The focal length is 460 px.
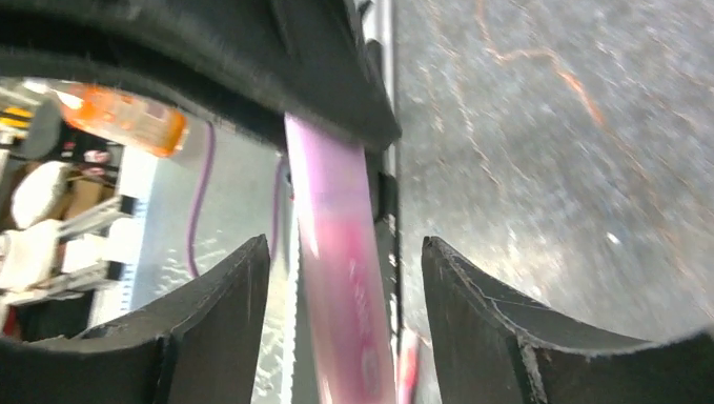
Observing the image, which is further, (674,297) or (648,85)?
(648,85)

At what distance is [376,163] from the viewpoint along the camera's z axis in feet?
1.395

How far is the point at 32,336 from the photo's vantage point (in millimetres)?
904

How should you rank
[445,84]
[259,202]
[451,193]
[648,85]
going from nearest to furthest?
[648,85] < [451,193] < [445,84] < [259,202]

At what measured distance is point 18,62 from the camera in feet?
0.384

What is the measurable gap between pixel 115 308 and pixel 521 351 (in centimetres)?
73.9

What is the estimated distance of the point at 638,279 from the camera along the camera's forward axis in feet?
0.903

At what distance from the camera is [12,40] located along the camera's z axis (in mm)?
109

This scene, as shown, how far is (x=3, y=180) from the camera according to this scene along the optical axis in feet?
9.884

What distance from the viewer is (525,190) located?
0.334 meters

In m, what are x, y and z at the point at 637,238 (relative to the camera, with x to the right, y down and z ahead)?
(0.173, 0.022, 0.281)

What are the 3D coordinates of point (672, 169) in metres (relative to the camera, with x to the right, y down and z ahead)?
(0.194, -0.020, 0.279)

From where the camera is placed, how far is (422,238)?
379mm

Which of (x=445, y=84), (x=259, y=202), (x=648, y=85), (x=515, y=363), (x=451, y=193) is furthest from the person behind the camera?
(x=259, y=202)

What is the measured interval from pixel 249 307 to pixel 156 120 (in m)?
0.607

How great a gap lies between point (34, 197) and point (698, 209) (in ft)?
9.036

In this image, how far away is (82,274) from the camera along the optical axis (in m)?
0.729

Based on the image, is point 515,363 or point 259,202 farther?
point 259,202

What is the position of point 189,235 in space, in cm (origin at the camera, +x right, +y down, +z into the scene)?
(-22.3, 4.4, 60.2)

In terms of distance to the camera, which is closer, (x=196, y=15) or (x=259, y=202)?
(x=196, y=15)

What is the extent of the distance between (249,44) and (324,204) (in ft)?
0.156

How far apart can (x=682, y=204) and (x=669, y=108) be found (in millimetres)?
64

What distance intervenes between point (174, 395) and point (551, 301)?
284 millimetres
